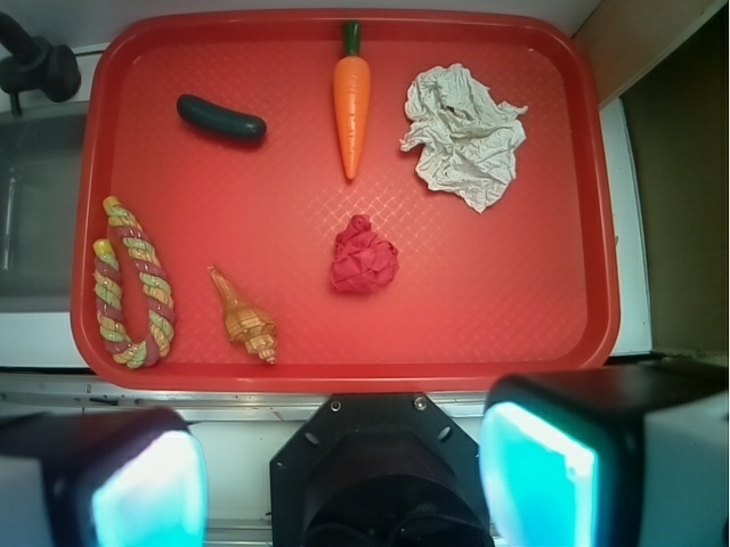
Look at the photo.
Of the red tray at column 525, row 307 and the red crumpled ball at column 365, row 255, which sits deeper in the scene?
The red tray.
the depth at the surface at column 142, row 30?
277 millimetres.
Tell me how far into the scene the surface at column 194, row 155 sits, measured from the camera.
281 millimetres.
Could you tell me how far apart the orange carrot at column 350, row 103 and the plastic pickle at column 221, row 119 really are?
94 millimetres.
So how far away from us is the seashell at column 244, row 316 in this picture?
246 millimetres.
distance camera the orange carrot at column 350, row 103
268 millimetres.
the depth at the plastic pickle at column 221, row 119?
267 millimetres.
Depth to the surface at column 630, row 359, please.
279 millimetres.
